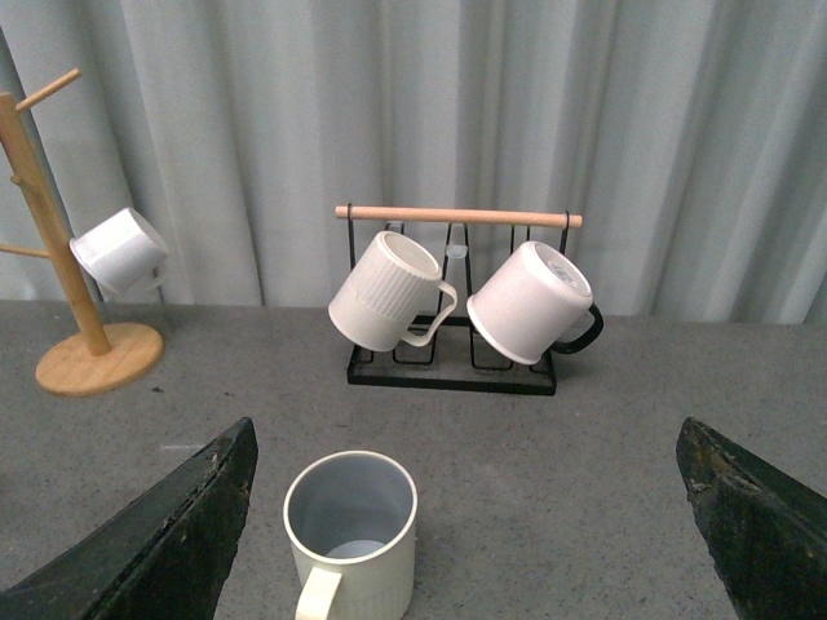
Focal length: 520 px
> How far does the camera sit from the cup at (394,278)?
I'd say 47.3 cm.
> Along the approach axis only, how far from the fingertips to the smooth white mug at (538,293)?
Close to 33.1 cm.
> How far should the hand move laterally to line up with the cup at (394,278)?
I'd say 2.7 cm to the left.
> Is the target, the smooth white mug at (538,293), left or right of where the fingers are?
Right, I think.
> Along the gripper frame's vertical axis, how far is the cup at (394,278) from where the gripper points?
The up/down move of the end effector in its own frame that lines it up with the cup at (394,278) is 13.7 cm down.
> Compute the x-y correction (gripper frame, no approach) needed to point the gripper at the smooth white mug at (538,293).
Shift 10.1 cm to the right and 14.2 cm down.
